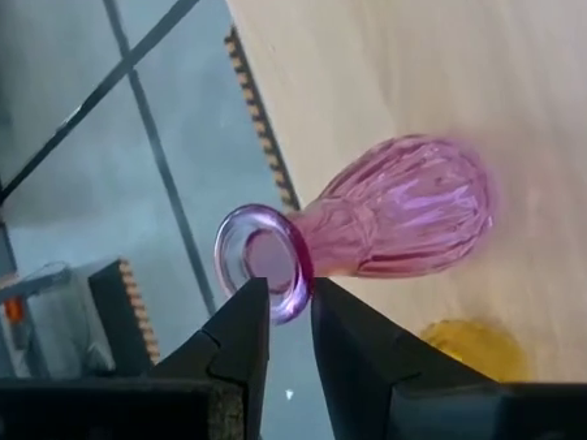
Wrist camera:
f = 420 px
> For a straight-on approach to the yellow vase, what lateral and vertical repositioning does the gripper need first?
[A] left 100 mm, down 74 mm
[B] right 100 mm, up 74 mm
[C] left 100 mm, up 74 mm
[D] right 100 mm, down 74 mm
[D] right 100 mm, down 74 mm
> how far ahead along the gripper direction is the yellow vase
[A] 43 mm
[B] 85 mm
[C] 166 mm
[B] 85 mm
